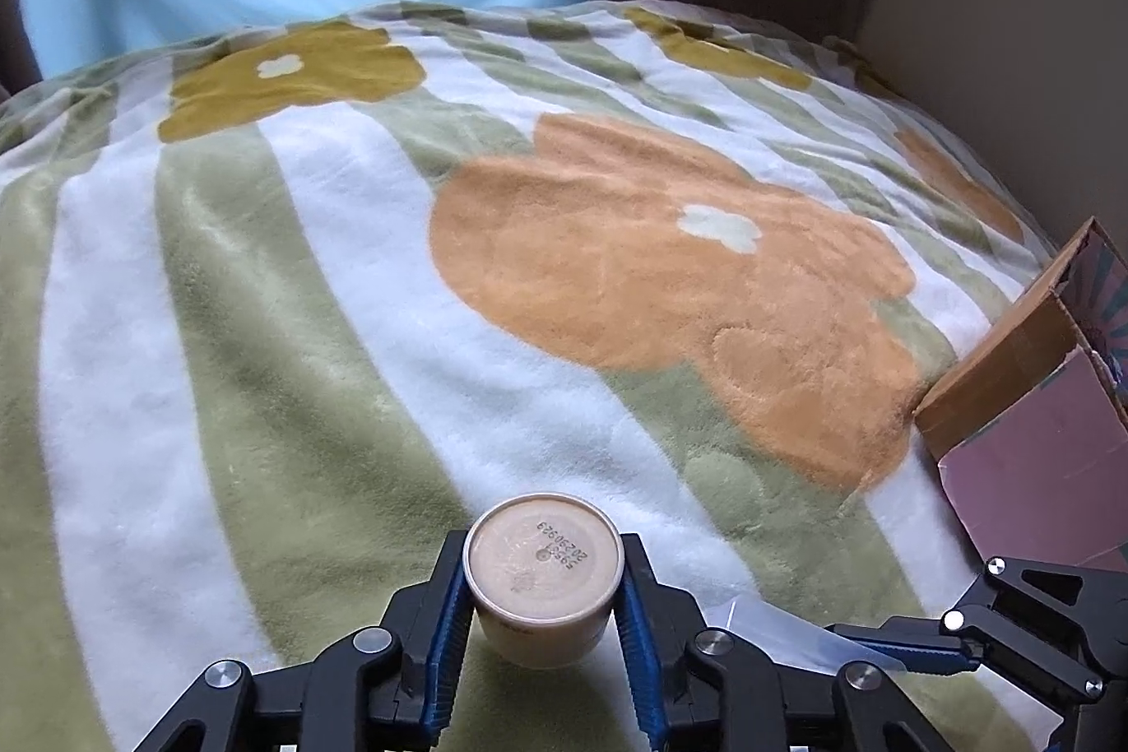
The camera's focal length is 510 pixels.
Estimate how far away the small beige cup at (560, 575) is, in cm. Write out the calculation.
Actual size ≈ 3.4 cm
Opposite edges: (475, 602), (625, 555)
Size in the image = √((625 - 475)² + (602 - 555)²) = 157 px
Depth = focal length × actual size / size in the image = 510 × 3.4 / 157 = 11.0 cm
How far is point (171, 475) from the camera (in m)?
0.13
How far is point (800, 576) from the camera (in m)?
0.16
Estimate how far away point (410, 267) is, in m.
0.20
